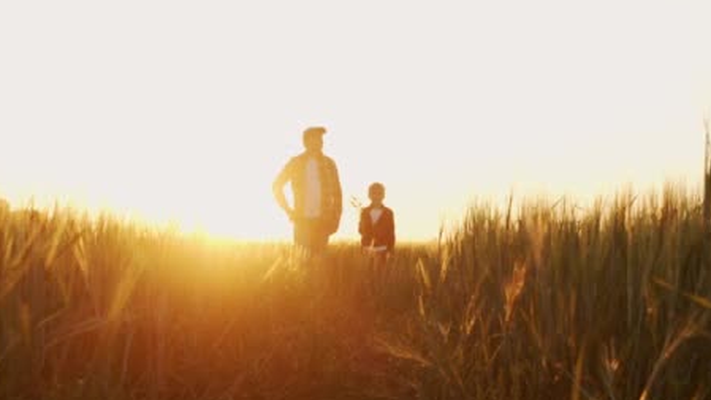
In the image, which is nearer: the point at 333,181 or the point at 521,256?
the point at 521,256

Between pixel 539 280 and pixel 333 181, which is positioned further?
pixel 333 181

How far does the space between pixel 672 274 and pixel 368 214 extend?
7033 mm

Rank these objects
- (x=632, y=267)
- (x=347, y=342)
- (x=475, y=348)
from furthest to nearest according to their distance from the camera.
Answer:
(x=347, y=342) → (x=475, y=348) → (x=632, y=267)

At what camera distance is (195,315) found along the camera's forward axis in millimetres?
3038

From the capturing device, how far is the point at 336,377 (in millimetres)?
3024

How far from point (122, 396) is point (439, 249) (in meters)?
2.23

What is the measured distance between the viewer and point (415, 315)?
14.4 feet

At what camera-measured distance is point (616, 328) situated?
193 centimetres

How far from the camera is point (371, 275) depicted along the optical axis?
6.53 metres

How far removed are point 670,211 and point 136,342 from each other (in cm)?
208

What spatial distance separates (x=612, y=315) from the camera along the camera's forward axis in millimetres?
1926

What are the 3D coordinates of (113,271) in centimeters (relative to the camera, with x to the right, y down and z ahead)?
(-100, 29, 261)

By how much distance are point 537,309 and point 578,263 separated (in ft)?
0.72

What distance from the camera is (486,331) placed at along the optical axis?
8.65 feet

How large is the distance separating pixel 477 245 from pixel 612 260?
4.35 feet

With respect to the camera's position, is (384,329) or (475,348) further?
(384,329)

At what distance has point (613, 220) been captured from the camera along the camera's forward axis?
2285mm

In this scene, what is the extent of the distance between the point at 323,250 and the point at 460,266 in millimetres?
4336

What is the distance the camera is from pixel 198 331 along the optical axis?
2916 mm

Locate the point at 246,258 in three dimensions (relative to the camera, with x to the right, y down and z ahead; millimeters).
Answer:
(-810, 432, 4706)

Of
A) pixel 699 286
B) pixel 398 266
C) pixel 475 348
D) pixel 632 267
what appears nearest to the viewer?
pixel 699 286

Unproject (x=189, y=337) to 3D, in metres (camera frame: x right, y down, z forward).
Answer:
(-0.74, 0.61, 2.83)
